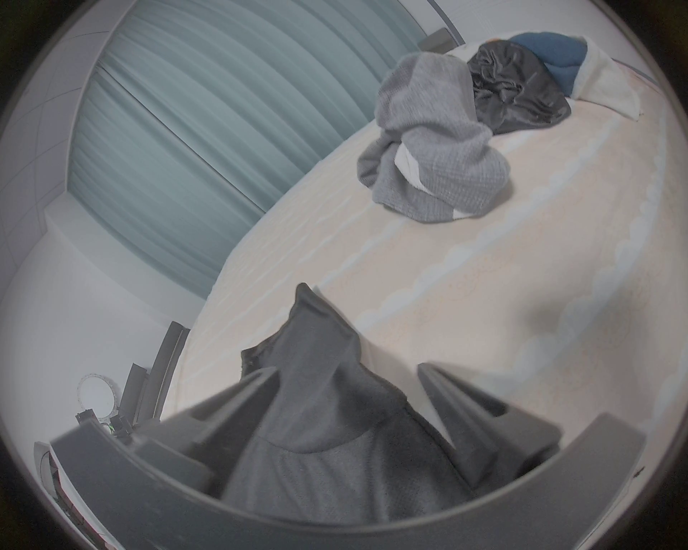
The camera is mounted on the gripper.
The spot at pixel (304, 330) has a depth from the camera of 16.6 cm.
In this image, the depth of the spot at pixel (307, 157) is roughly 110.9 cm.
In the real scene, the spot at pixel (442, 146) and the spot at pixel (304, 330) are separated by 19.1 cm, point to point.
